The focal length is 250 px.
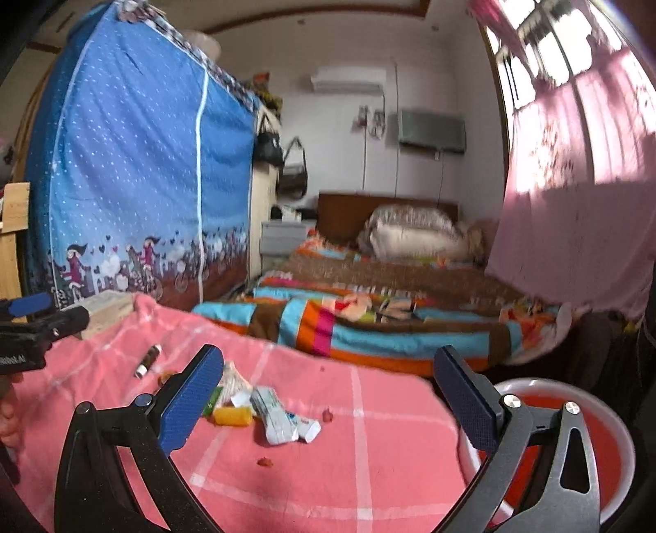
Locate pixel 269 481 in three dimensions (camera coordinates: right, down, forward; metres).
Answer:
(-0.036, 0.132, 0.118)

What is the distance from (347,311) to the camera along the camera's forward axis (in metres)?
0.63

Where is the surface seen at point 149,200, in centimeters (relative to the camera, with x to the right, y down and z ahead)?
(-68.1, -28.7, 78.0)

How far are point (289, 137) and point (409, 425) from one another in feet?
9.12

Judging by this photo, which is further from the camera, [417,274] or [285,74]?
[285,74]

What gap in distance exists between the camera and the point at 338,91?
2222 millimetres

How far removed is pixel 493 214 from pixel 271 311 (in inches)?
73.36

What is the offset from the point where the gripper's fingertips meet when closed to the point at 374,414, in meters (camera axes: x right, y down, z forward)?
(0.043, 0.089, 0.069)

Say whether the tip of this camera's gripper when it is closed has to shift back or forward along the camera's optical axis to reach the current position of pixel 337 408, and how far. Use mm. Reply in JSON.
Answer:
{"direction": "forward", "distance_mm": 72}

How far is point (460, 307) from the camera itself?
0.80 meters

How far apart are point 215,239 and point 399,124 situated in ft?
6.77

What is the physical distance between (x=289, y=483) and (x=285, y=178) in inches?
100.78

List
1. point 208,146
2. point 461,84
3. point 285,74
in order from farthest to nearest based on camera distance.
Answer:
point 285,74 > point 461,84 > point 208,146

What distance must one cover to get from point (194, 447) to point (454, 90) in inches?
128.56

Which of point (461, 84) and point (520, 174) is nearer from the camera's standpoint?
point (520, 174)

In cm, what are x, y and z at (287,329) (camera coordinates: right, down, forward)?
(-8.3, 12.3, 54.7)

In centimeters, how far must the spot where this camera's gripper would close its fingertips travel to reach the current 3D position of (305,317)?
44.8

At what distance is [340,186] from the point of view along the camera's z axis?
2453 mm

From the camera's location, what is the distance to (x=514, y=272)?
1.23 meters

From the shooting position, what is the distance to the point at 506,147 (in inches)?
51.56

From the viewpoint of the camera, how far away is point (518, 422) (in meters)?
0.05

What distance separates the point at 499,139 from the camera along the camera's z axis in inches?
54.61

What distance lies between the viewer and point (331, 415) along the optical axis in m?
0.19

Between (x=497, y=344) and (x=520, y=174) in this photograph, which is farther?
(x=520, y=174)

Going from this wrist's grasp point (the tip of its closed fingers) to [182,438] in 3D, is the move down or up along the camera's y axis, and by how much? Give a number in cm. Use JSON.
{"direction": "down", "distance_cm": 2.0}

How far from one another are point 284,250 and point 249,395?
1991mm

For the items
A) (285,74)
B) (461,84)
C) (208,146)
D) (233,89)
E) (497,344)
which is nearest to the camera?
(497,344)
